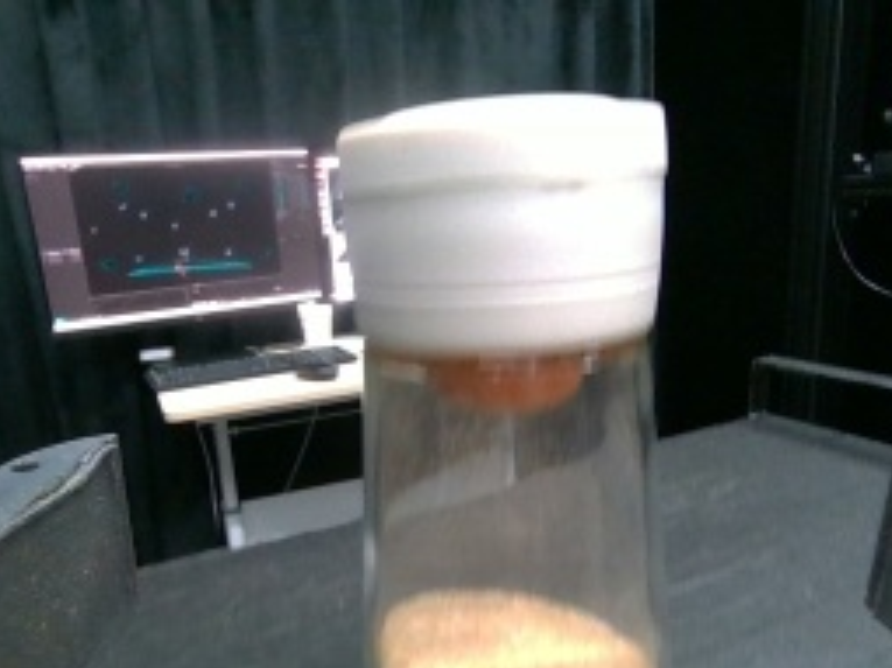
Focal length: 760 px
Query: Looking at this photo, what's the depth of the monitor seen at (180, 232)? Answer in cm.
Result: 171.0 centimetres
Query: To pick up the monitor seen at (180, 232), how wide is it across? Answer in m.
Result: 0.354 metres
